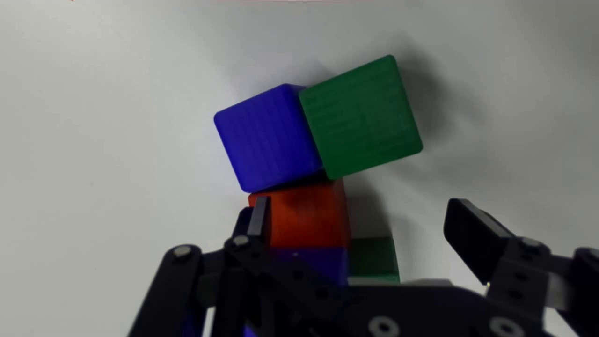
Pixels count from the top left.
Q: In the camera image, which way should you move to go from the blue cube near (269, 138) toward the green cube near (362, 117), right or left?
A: Right
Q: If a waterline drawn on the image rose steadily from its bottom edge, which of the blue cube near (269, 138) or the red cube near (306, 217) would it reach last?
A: The blue cube
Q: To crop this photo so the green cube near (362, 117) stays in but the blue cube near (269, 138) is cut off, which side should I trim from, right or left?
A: Left
